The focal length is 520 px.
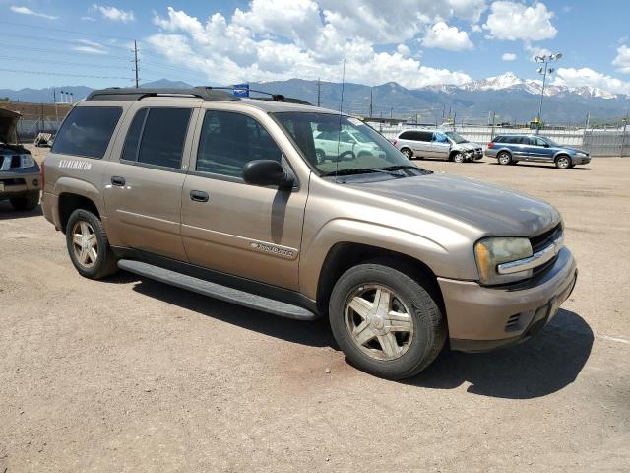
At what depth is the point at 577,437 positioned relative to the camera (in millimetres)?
2928

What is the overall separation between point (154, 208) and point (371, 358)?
233cm

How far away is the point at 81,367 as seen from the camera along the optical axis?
3.68 m

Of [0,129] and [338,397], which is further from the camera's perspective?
[0,129]

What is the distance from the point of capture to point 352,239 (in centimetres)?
347

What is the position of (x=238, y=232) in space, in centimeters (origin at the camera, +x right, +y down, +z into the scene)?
(-59, -3, 402)

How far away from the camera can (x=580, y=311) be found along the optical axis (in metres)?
4.94

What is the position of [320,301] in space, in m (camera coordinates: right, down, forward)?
(0.04, 0.47, 3.81)

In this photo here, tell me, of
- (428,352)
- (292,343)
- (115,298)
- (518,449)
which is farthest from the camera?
(115,298)

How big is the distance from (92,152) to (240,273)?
2314 mm

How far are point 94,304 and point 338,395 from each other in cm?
273

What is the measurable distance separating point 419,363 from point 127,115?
11.7 ft

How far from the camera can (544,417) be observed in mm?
3137

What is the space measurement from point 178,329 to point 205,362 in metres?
0.69

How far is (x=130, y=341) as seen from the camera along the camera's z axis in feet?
13.5

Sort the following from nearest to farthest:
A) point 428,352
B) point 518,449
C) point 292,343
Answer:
point 518,449 < point 428,352 < point 292,343

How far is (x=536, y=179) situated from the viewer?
18.7 metres

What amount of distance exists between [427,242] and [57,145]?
4.47 metres

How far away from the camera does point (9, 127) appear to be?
9.71 metres

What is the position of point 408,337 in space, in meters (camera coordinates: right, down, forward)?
(0.62, 0.67, 3.48)

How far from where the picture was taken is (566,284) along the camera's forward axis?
11.9 ft

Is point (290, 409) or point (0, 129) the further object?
point (0, 129)

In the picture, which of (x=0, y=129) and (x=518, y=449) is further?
(x=0, y=129)
